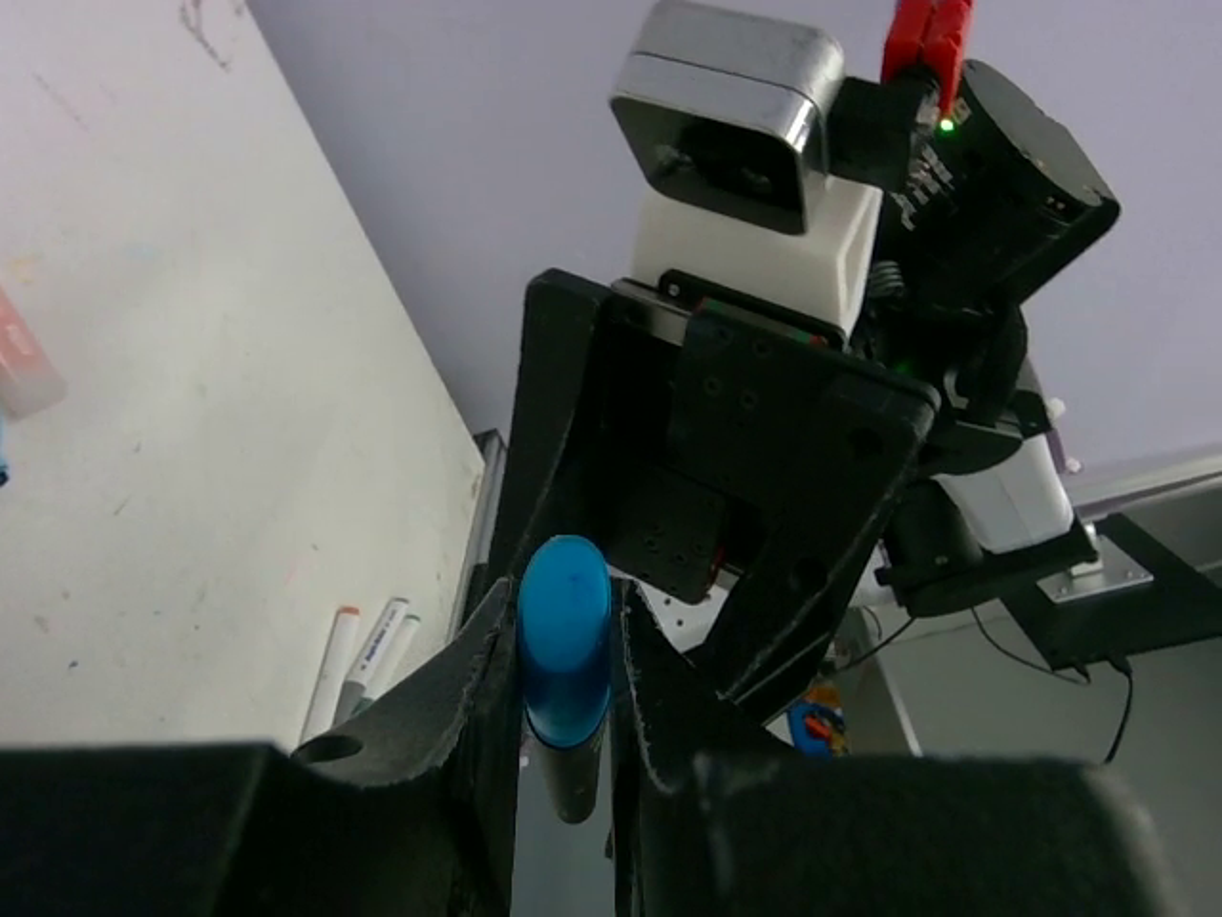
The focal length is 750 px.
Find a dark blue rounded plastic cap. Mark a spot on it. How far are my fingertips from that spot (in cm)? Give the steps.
Where the fingertips would meet: at (581, 587), depth ~ 14.8 cm
Dark blue rounded plastic cap: at (566, 583), depth ~ 12.8 cm
Ahead = object depth - fingertip depth = 12.8 - 14.8 = -2.0 cm
Right of the fingertips ~ -0.2 cm
Down from the fingertips ~ -0.4 cm
Distance = sqrt(ahead**2 + right**2 + down**2) = sqrt((-2.0)**2 + (-0.2)**2 + (-0.4)**2) = 2.0 cm
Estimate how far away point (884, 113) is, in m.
0.140
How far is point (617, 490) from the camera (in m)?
0.206
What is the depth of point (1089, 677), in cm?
78.7
